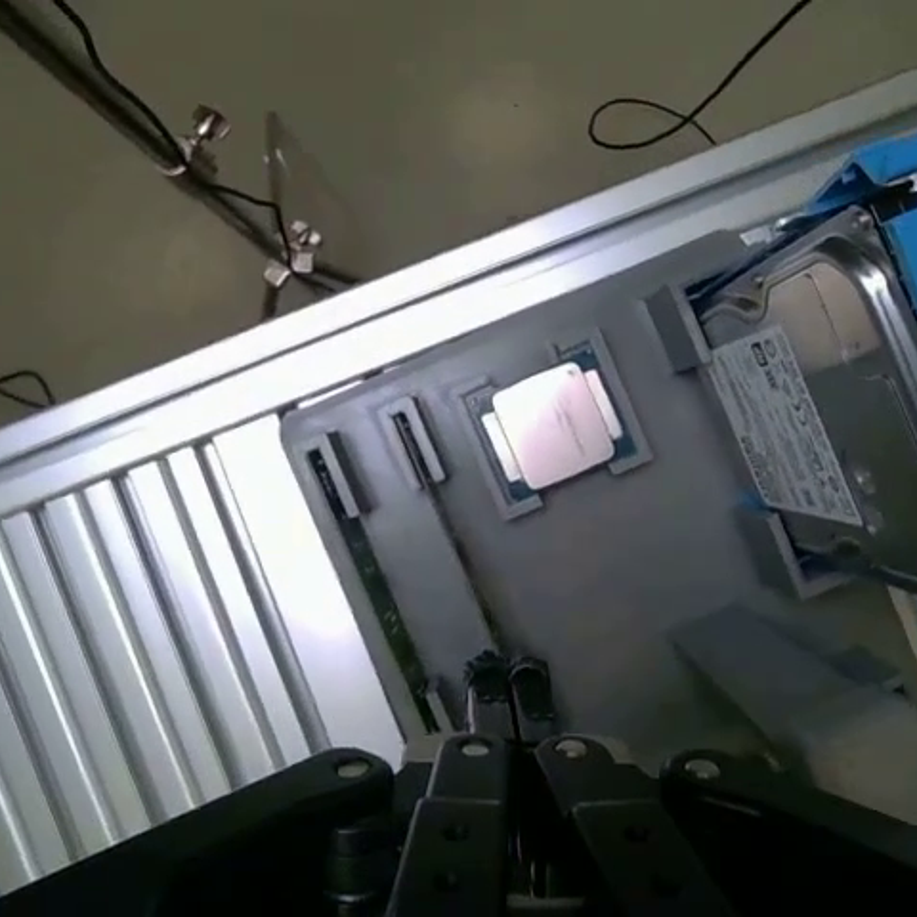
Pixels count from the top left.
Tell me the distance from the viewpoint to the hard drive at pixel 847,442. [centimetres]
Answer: 19.8 cm
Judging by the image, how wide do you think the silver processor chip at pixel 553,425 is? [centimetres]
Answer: 4.8 cm
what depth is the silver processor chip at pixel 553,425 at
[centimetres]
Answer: 29.3 cm
